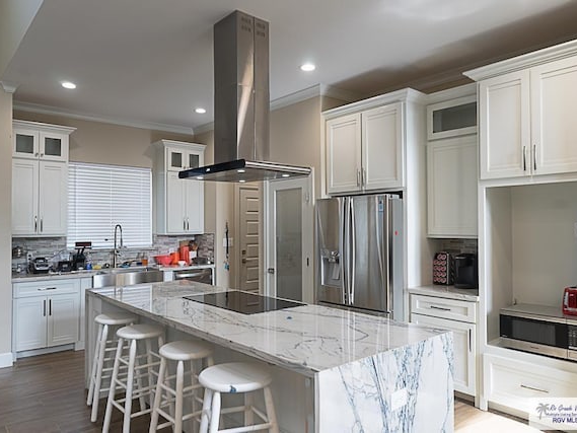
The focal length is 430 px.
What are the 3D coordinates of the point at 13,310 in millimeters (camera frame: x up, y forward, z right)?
(-1000, 4552, -2914)

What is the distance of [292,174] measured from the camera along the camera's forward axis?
314 centimetres

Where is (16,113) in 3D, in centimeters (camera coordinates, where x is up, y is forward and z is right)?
(125, 518, -328)

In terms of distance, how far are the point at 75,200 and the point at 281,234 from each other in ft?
9.29

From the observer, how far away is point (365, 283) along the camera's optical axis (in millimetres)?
3982

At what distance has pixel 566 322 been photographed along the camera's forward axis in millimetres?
2988

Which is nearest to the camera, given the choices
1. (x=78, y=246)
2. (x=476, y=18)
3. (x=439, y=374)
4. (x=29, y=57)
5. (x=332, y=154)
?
(x=439, y=374)

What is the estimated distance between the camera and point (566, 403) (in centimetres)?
292

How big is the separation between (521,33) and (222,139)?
2463 mm

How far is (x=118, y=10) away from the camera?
2.93m

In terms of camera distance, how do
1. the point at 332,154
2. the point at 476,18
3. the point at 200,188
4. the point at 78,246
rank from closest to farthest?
1. the point at 476,18
2. the point at 332,154
3. the point at 78,246
4. the point at 200,188

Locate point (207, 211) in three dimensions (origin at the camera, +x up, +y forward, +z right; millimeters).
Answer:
(75, 6415, -1202)

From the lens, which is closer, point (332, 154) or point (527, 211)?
point (527, 211)

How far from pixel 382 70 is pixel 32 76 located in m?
3.43

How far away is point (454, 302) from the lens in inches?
139

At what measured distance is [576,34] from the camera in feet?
11.3

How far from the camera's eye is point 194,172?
321cm

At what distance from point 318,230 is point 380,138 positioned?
1.08 meters

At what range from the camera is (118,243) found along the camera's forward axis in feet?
19.5

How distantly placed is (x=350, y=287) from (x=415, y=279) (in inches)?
23.1

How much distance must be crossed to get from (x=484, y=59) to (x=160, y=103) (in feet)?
11.6

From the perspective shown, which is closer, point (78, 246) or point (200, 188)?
point (78, 246)
